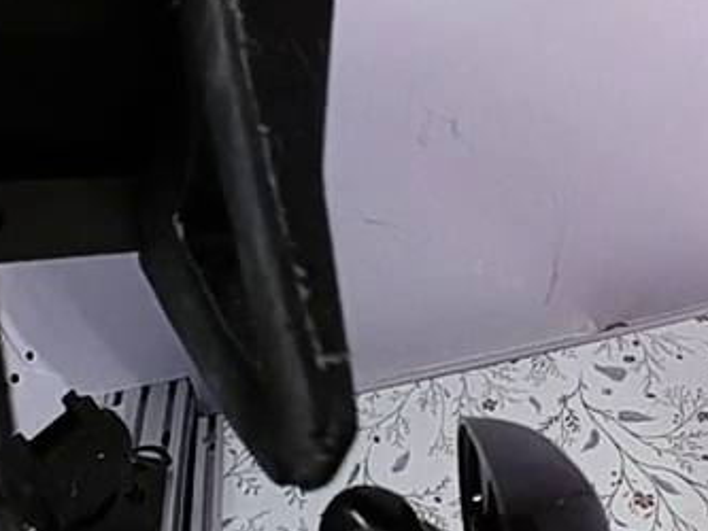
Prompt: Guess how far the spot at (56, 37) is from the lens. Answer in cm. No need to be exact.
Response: About 10 cm.

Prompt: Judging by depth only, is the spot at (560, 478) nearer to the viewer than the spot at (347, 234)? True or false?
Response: true

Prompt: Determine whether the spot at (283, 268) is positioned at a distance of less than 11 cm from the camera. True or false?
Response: true

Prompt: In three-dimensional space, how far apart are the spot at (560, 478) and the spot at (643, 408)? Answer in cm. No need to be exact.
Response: Looks like 51 cm.

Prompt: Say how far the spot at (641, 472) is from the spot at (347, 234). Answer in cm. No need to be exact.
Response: The distance is about 33 cm.

